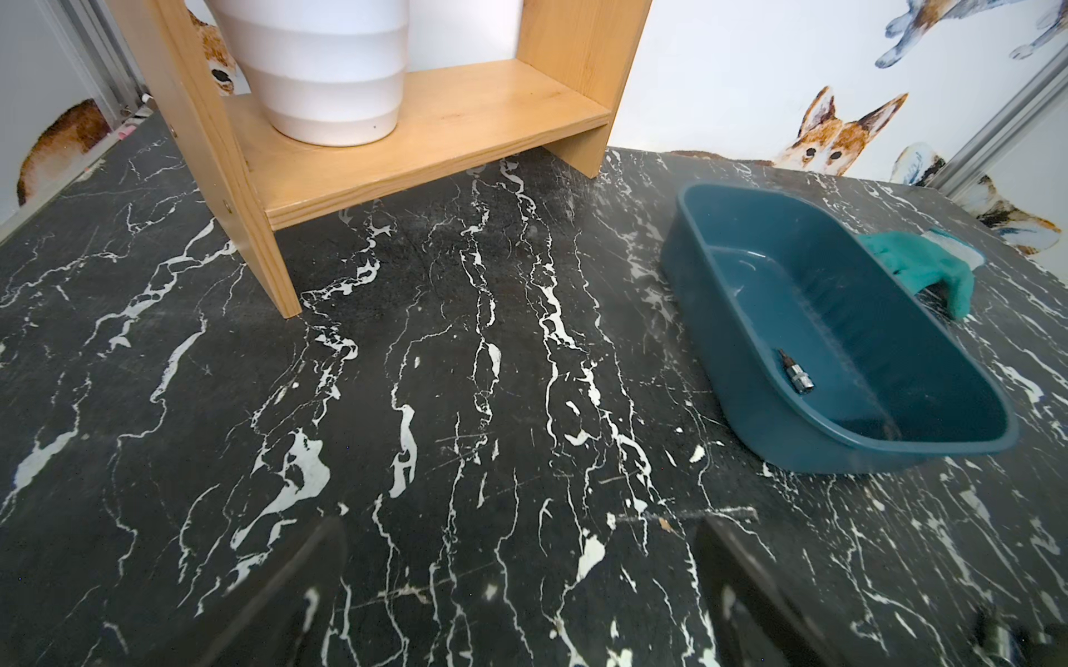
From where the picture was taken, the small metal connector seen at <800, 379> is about 29.0cm away.
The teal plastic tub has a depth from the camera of 31.5cm.
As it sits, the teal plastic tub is 6.4cm tall.
